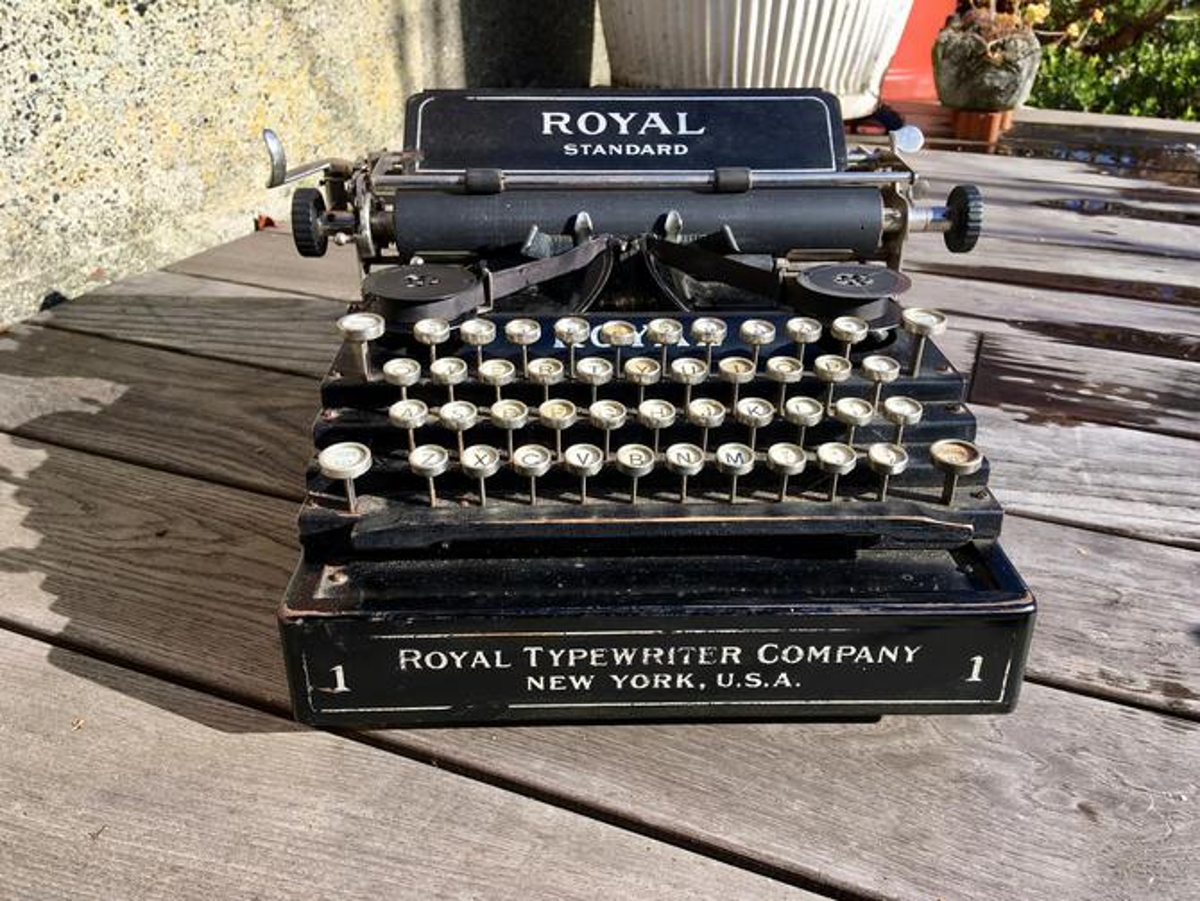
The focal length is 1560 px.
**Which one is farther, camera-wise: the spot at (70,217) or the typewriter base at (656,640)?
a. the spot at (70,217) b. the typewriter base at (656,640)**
a

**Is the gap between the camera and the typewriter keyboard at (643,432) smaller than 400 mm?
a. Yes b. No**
b

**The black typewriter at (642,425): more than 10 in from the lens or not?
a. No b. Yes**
b

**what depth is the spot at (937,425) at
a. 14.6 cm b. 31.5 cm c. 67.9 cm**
c

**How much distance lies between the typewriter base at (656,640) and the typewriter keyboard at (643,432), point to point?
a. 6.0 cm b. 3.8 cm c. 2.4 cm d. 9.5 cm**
d

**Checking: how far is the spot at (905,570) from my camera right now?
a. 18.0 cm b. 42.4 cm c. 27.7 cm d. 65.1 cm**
d

